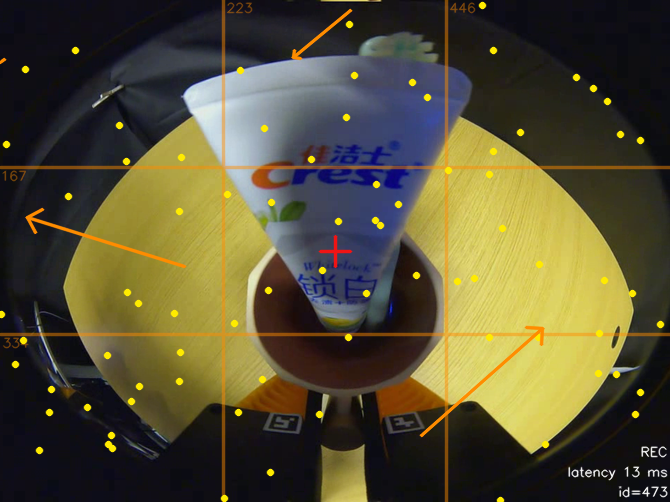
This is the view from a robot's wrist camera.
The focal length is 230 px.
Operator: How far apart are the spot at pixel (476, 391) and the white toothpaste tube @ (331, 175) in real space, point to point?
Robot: Roughly 243 mm.
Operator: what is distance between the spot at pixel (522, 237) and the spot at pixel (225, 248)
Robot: Just about 331 mm.
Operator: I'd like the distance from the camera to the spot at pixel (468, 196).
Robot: It's 214 mm away.
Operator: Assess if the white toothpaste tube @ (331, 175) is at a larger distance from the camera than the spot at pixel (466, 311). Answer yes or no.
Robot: no
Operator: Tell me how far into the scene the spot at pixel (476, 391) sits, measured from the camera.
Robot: It's roughly 144 mm from the lens.
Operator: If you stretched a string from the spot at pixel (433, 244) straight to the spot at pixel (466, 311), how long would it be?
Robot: Around 79 mm.
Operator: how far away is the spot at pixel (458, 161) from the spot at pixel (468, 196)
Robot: Straight line: 63 mm.
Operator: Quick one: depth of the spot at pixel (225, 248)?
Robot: The depth is 210 mm.
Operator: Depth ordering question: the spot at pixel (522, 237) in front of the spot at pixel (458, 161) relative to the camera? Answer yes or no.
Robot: yes
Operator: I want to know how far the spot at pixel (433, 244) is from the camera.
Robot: I'd estimate 198 mm.
